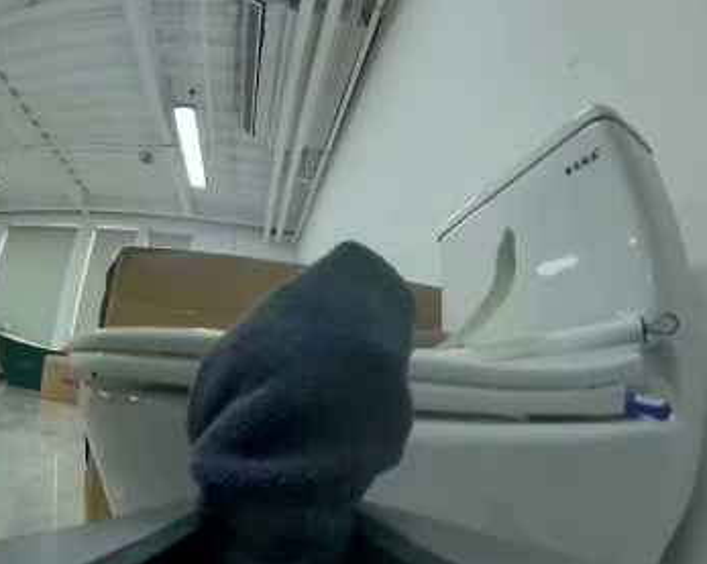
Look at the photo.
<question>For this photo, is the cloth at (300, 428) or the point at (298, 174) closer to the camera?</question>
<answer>It looks like the cloth at (300, 428) is nearer.</answer>
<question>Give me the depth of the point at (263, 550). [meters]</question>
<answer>Approximately 0.06 meters.</answer>
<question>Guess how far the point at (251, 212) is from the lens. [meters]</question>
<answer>Estimated at 4.12 meters.</answer>
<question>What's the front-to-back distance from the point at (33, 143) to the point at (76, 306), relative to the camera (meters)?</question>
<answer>0.83 meters.</answer>
